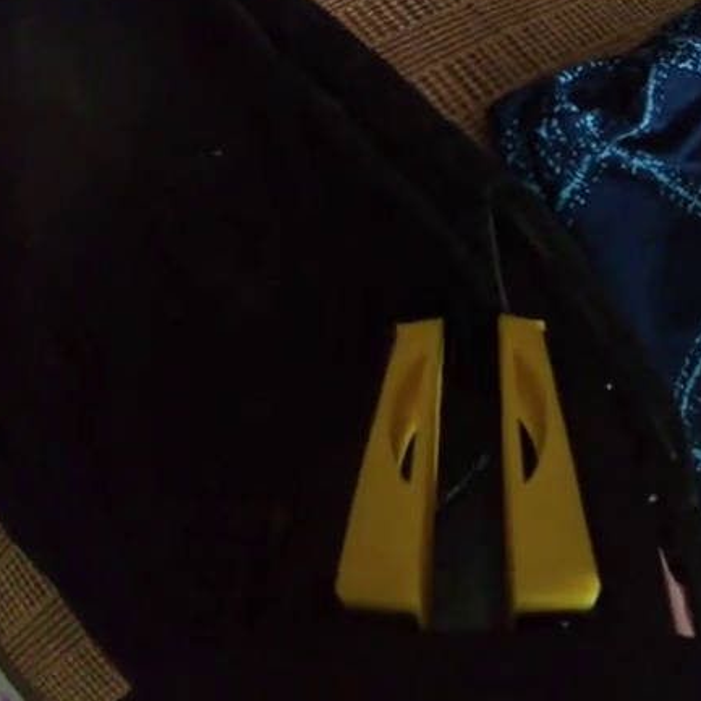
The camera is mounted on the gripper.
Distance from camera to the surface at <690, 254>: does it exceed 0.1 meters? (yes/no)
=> yes
